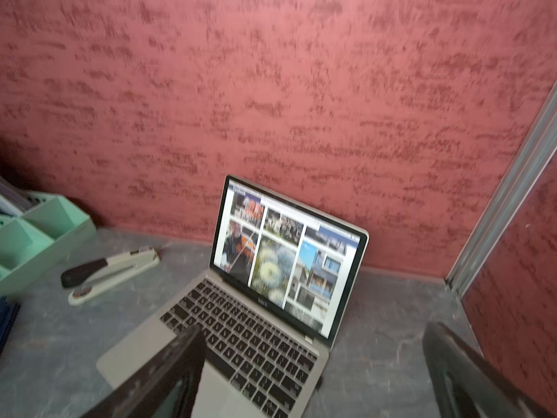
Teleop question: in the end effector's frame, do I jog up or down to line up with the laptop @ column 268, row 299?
down

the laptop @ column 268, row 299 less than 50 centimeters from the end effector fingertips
yes

